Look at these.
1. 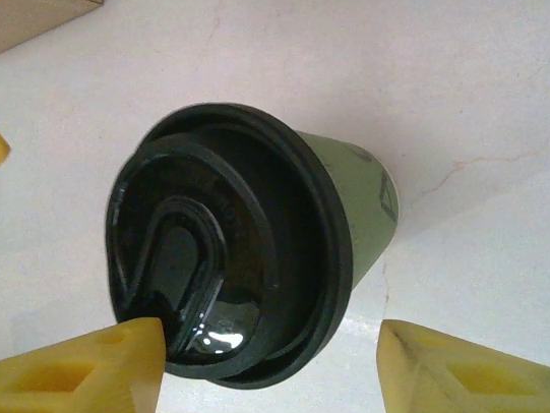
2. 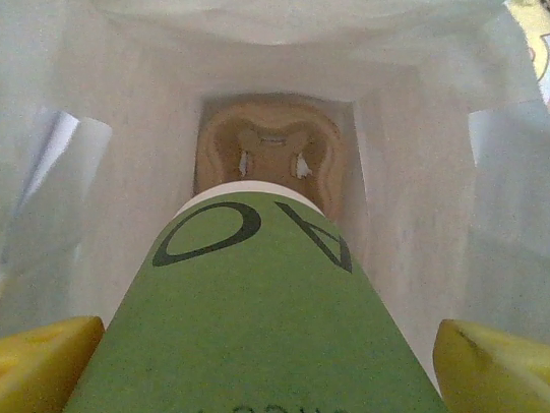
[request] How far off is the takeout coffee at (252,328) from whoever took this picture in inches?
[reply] 2.6 inches
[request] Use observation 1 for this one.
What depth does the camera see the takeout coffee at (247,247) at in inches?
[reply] 4.1 inches
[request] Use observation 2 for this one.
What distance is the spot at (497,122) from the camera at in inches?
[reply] 4.0 inches
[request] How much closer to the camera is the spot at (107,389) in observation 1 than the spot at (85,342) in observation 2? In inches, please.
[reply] 0.8 inches
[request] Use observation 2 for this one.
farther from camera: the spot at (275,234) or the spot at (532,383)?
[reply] the spot at (275,234)
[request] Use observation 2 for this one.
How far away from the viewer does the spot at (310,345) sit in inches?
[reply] 2.5 inches
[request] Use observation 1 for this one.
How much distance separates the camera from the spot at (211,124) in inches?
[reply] 4.7 inches
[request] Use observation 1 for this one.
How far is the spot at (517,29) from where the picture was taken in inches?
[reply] 6.4 inches
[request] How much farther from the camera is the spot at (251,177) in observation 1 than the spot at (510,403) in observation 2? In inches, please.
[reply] 1.2 inches
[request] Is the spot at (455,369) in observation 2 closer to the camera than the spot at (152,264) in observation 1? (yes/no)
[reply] yes
